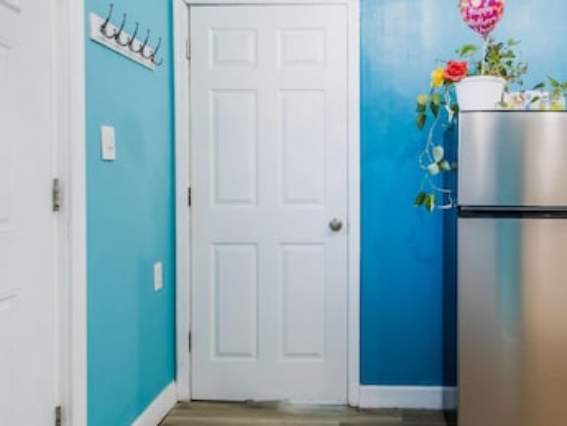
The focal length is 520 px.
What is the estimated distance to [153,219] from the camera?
255 centimetres

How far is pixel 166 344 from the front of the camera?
271 centimetres

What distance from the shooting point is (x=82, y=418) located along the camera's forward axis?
75.2 inches

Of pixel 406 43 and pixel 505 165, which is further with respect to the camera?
pixel 406 43

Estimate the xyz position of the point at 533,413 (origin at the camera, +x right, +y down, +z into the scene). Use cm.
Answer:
(98, 79, 191)

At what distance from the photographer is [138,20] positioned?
7.86 ft

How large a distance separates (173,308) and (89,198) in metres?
0.98

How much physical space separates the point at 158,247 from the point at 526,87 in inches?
76.7

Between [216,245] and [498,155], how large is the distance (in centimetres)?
149

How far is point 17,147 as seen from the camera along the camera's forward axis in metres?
1.65

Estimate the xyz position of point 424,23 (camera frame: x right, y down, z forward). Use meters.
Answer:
(0.71, -0.94, 2.53)

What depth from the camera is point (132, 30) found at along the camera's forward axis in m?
2.32

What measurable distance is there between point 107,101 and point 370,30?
1293 millimetres

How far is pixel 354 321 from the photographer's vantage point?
2.63 metres

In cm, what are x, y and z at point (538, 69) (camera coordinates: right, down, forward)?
(126, -71, 242)

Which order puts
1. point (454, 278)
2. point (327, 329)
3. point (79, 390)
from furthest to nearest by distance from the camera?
1. point (327, 329)
2. point (454, 278)
3. point (79, 390)

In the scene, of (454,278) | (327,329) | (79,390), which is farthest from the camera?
(327,329)

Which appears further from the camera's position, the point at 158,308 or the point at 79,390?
the point at 158,308

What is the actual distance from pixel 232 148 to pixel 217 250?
1.74 feet

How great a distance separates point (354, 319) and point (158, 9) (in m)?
1.78

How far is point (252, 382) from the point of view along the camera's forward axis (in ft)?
9.01

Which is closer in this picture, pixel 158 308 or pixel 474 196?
pixel 474 196

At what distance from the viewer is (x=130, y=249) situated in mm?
2311
